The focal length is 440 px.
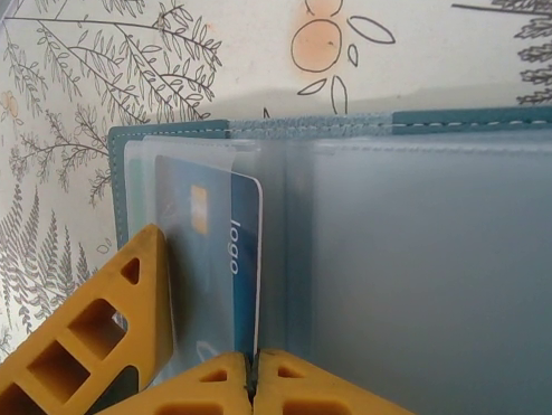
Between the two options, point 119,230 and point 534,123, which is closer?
point 534,123

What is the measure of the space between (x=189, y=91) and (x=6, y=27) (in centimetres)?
13.1

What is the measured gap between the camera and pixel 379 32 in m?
0.09

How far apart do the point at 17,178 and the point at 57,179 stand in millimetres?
46

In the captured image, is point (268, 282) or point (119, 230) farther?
point (119, 230)

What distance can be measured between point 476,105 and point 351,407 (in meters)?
0.05

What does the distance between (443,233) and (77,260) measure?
15.5cm

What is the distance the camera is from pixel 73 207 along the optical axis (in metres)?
0.18

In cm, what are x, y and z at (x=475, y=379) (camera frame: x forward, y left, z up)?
(8.0, -3.6, -3.1)

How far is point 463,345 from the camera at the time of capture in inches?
3.17

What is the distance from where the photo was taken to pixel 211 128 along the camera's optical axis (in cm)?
11.8

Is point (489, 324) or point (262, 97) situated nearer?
point (489, 324)

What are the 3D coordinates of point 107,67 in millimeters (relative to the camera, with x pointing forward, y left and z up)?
(146, 57, 47)

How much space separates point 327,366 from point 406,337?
2.2 cm

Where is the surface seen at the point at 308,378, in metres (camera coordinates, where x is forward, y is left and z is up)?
(0.078, -0.006, -0.030)

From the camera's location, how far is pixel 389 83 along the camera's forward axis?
0.09 m

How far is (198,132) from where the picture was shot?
0.12 meters

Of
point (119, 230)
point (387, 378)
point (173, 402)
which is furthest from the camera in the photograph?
point (119, 230)

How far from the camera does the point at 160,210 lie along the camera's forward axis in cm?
12.9

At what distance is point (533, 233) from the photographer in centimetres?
7.3

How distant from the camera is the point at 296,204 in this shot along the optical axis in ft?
0.32

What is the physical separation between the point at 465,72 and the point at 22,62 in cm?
18.6

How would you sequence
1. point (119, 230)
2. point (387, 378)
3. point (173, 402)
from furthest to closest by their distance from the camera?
point (119, 230) > point (387, 378) > point (173, 402)
